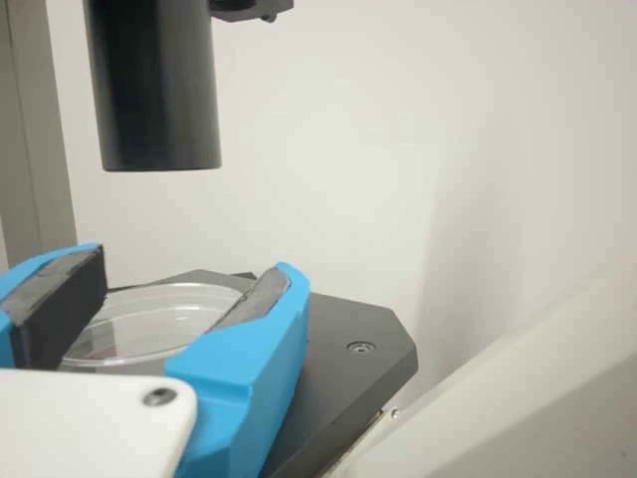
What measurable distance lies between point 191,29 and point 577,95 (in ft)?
0.69

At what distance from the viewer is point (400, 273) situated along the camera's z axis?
1.157 feet

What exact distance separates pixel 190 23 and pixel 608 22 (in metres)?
0.21

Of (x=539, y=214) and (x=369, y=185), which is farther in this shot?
(x=369, y=185)

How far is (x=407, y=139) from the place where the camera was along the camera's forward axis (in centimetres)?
33.8

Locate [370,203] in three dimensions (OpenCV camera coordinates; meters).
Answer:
(0.044, -0.029, 0.368)

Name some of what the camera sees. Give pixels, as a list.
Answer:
- petri dish (149, 324)
- stage (348, 350)

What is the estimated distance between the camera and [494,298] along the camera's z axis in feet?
0.97

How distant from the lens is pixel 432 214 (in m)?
0.33

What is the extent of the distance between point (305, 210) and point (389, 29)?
17.1 centimetres

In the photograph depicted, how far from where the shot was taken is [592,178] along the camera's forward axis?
0.794 ft

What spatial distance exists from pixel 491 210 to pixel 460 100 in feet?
0.26

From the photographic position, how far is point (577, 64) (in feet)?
0.79

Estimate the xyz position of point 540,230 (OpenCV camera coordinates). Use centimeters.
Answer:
(13.6, -0.5, 26.8)

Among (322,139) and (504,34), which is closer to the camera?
(504,34)

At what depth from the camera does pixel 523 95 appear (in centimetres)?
26.8

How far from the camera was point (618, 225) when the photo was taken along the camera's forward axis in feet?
0.78

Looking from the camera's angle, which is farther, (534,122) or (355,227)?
(355,227)
